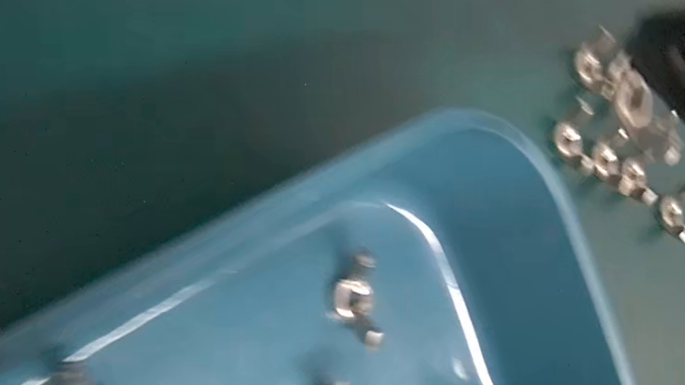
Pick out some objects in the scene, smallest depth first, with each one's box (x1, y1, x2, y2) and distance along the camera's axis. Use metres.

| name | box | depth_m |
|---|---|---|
| small metal fitting | [332, 252, 384, 349] | 0.237 |
| small metal fitting | [552, 97, 596, 165] | 0.317 |
| small metal fitting | [573, 27, 619, 96] | 0.335 |

